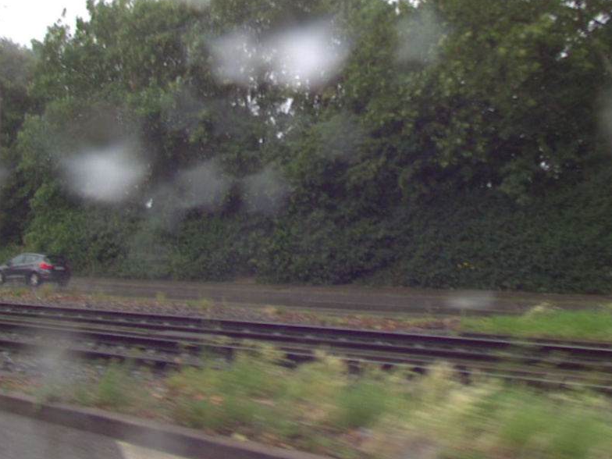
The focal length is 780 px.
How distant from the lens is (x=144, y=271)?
3735cm

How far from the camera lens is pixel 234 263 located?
34.6 metres

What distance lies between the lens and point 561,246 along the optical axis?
86.2ft

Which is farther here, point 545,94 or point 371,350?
point 545,94

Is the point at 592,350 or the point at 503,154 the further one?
the point at 503,154

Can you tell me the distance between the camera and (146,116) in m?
34.3

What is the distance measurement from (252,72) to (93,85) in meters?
15.5

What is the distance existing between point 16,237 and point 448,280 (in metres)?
30.0

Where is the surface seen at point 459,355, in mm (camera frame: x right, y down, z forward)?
(1939, 1570, 10191)

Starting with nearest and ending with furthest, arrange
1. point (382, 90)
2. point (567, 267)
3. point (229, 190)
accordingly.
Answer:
point (567, 267) → point (382, 90) → point (229, 190)

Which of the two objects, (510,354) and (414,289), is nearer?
(510,354)

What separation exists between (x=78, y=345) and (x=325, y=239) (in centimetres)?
2026

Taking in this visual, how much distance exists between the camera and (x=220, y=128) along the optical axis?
35.3 m

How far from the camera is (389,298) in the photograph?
26794 mm

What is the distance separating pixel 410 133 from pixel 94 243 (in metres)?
19.2

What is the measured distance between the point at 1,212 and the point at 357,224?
26107 mm

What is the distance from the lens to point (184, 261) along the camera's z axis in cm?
3616

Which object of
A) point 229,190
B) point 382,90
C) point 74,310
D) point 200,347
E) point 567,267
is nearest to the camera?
point 200,347

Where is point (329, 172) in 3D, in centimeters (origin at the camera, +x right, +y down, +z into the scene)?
(85, -221, 3106)

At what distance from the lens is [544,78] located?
26.8m

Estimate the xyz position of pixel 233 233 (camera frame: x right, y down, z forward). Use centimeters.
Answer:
(-325, 14, 3448)

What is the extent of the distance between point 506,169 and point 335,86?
1193 centimetres

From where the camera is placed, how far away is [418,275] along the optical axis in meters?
29.6
